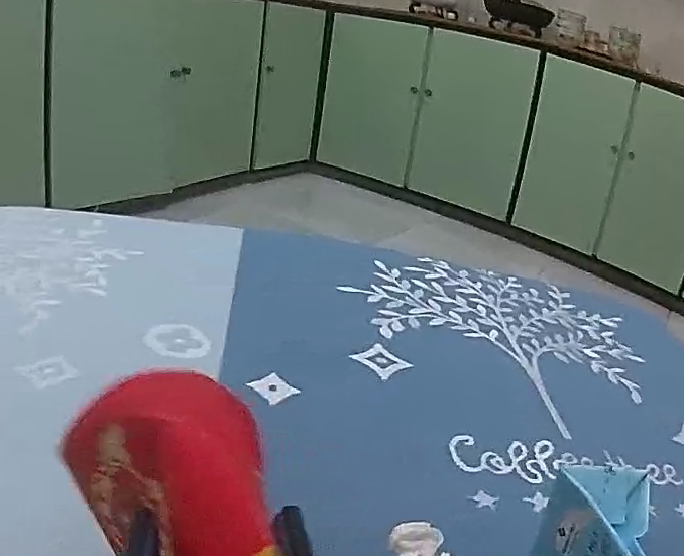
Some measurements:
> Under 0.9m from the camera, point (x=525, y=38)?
no
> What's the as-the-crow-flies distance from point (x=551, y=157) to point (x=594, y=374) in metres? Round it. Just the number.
2.0
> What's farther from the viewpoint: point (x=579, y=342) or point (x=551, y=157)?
point (x=551, y=157)
